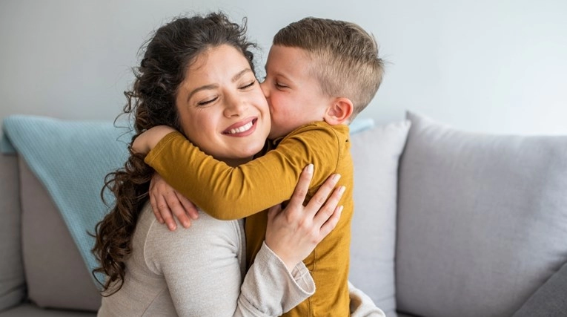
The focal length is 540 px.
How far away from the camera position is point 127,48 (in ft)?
7.60

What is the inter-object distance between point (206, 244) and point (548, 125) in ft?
5.75

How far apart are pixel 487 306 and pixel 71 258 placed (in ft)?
4.97

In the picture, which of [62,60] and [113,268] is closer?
[113,268]

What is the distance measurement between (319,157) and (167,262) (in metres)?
0.41

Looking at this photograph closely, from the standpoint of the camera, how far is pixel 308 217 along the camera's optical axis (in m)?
1.25

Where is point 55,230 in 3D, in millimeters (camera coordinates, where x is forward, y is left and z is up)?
(2059, 867, -274)

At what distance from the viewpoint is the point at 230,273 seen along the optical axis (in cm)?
121

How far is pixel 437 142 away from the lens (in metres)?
2.05

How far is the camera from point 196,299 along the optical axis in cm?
116

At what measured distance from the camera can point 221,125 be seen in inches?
48.9

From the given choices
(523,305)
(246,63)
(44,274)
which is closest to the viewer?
(246,63)

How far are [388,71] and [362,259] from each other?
823 millimetres

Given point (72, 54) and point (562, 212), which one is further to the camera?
point (72, 54)

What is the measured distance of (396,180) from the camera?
2.12m

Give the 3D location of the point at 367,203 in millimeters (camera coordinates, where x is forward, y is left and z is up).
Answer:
(2045, -320, -168)

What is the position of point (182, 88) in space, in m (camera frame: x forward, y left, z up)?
(1.25, 0.23, 0.16)

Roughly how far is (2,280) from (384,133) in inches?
62.7

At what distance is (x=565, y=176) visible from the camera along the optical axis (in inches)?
70.4

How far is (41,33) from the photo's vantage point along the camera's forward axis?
92.4 inches

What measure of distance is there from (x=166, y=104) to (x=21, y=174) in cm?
111

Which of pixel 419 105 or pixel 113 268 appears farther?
pixel 419 105

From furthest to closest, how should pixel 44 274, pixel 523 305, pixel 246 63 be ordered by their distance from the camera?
pixel 44 274 > pixel 523 305 > pixel 246 63
